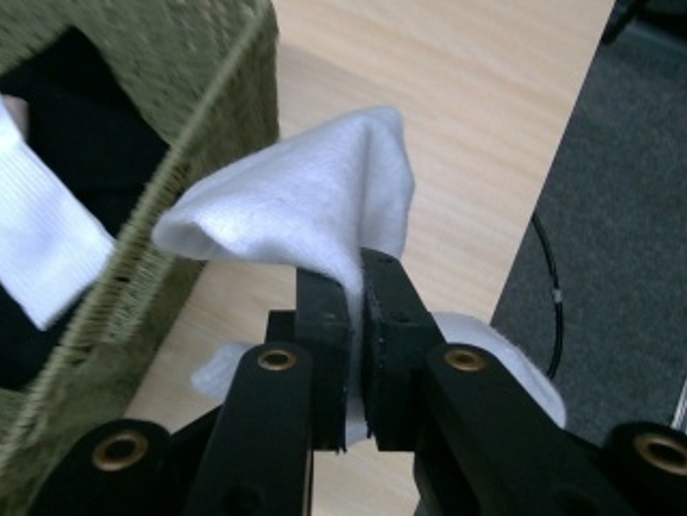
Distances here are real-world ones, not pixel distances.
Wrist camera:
The segment joining the point at (172,263) and the point at (574,220) has a length of 974 mm.
The estimated distance from the point at (576,299) to the point at (580,175) is 269 mm.
In camera coordinates, the point at (112,237) has a depth of 283 mm.
Of the point at (172,263) and the point at (580,175), the more remote from the camera is the point at (580,175).
The segment joining the point at (228,280) and the point at (112,237) has a length of 78 mm.
The z-distance from the camera to the point at (228,280) is 297 mm.
The depth of the point at (576,299) is 986 mm.
Weighing the point at (574,220) against the point at (432,325) for camera distance, the nearer is the point at (432,325).
